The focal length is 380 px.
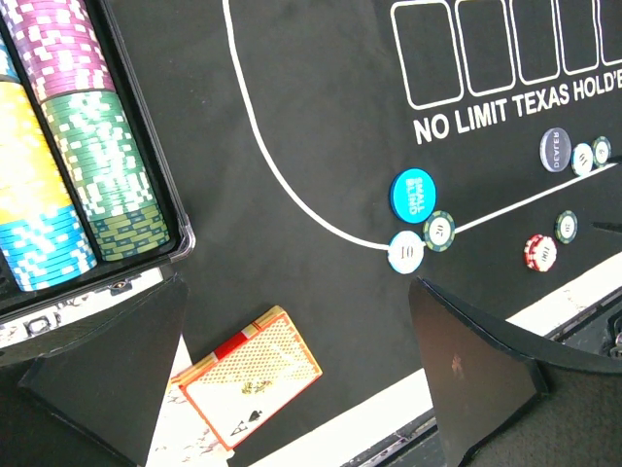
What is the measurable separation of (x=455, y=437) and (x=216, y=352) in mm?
213

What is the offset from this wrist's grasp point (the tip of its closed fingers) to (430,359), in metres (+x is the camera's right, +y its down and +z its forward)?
(0.045, 0.021, -0.024)

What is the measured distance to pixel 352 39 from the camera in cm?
32.0

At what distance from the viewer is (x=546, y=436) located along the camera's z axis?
6.4cm

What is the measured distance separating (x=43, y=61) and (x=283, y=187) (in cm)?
16.7

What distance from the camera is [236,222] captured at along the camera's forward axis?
29.0 cm

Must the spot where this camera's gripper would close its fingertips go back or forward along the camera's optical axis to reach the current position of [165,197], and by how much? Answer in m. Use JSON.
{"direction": "forward", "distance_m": 0.087}

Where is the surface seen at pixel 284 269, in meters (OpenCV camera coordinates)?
(-0.024, 0.026, 0.310)

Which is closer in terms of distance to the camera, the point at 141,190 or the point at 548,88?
the point at 141,190

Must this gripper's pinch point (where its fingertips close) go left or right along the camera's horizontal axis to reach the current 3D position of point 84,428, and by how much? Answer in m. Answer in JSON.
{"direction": "left", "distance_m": 0.044}

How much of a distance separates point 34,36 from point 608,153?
1.982ft

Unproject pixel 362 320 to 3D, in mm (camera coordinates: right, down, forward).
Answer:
(43, 75, 347)

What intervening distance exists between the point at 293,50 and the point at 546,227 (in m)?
0.356

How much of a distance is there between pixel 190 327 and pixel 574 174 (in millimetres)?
475

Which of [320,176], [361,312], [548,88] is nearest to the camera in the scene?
[320,176]

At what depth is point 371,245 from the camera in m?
0.344

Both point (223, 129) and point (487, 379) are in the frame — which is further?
point (223, 129)

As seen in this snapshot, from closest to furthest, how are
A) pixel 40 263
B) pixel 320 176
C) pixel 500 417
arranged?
pixel 500 417, pixel 40 263, pixel 320 176

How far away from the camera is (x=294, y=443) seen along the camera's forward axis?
1.074 ft

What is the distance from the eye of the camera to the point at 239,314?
0.974ft

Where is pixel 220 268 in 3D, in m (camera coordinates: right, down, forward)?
(-0.071, 0.023, 0.287)

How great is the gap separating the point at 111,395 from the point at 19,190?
0.511ft

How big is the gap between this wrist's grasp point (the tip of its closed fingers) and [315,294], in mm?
178

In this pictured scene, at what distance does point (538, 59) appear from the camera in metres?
0.421

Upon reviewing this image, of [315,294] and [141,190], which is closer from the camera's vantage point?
[141,190]

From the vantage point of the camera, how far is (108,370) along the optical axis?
0.304ft

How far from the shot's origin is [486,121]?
0.393 m
